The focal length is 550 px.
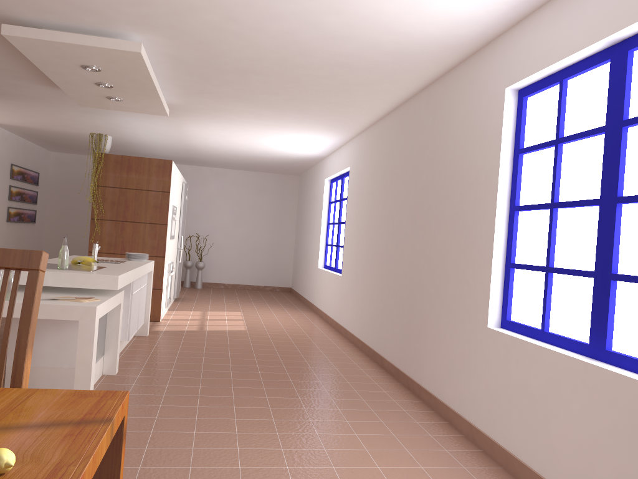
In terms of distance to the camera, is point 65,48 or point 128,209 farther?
point 128,209

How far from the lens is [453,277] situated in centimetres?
382

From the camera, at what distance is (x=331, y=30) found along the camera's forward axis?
3.55 m

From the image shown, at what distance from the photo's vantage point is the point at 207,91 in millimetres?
5318

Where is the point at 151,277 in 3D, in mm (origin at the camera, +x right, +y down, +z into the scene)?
(-1777, 399, 5848)

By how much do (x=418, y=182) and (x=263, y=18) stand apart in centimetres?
192

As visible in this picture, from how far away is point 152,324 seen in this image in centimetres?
662

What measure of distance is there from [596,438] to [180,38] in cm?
350

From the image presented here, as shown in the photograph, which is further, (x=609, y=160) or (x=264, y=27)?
(x=264, y=27)

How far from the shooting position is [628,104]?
2433mm

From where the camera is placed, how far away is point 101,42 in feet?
12.5

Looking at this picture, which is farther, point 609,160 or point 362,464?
point 362,464

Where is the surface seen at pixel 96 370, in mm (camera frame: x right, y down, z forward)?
(-1606, 946, 3984)

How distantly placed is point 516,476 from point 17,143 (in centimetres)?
914

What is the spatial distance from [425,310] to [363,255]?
6.56 ft

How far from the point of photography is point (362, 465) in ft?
9.43

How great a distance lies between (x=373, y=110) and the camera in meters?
5.58

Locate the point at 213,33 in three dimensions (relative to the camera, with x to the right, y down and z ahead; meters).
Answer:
(-0.72, -1.40, 3.76)

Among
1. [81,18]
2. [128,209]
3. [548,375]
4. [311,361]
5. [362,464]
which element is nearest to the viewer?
[548,375]

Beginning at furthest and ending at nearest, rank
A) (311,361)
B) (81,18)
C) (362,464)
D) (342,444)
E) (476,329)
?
(311,361), (81,18), (476,329), (342,444), (362,464)

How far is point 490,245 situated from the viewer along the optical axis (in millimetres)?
3349

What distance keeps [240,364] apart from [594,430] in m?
3.19

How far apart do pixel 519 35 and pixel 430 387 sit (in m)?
2.45
